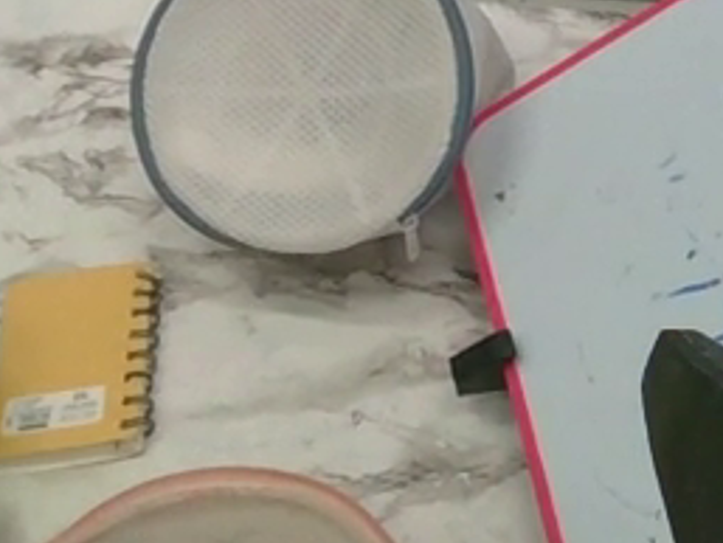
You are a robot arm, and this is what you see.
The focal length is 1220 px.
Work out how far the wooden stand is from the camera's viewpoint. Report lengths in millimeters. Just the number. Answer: not in the image
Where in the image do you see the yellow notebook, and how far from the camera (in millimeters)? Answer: (74,358), 588 mm
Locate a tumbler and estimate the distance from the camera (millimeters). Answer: not visible
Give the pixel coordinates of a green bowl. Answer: no green bowl visible
